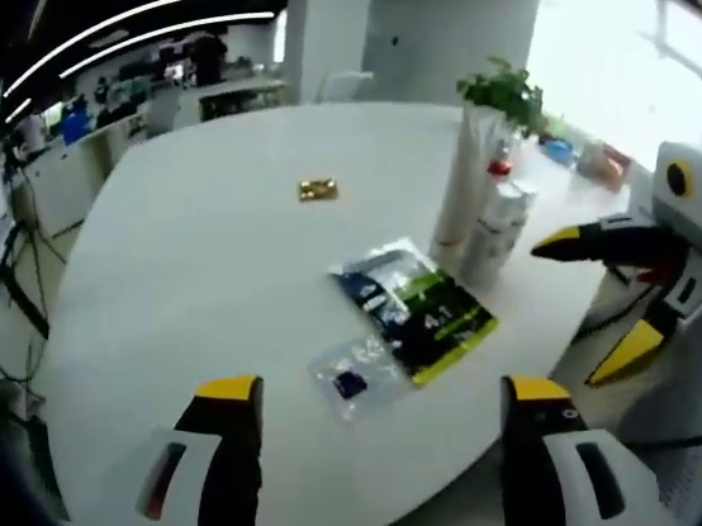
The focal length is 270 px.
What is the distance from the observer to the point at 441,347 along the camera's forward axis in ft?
0.766

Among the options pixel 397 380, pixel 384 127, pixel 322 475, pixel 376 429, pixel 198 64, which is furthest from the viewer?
pixel 198 64

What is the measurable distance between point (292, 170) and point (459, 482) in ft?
1.746

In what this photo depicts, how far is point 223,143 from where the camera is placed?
2.045ft

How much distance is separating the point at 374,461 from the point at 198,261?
29.2cm

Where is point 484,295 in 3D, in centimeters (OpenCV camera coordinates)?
(15.5, 3.9, 28.6)

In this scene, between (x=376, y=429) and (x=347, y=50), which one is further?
(x=347, y=50)

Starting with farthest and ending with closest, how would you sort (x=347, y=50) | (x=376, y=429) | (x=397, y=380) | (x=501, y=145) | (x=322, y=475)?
1. (x=347, y=50)
2. (x=501, y=145)
3. (x=397, y=380)
4. (x=376, y=429)
5. (x=322, y=475)

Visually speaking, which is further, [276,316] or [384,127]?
[384,127]

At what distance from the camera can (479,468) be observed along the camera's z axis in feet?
0.506

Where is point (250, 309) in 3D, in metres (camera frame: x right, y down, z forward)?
(-0.103, 0.047, 0.258)

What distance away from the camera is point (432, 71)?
238.0 cm

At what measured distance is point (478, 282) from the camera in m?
0.291

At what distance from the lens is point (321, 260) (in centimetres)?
31.7

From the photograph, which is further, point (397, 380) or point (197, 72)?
point (197, 72)

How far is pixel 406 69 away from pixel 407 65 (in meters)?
0.055

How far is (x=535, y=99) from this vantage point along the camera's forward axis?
70.9 cm

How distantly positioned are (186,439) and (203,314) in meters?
0.216

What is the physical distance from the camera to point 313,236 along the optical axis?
0.349 meters

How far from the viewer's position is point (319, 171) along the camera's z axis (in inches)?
19.42

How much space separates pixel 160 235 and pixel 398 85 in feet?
11.271

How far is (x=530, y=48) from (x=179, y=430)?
2.898 metres

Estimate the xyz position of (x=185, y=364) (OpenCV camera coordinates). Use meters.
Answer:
(-0.158, 0.094, 0.206)
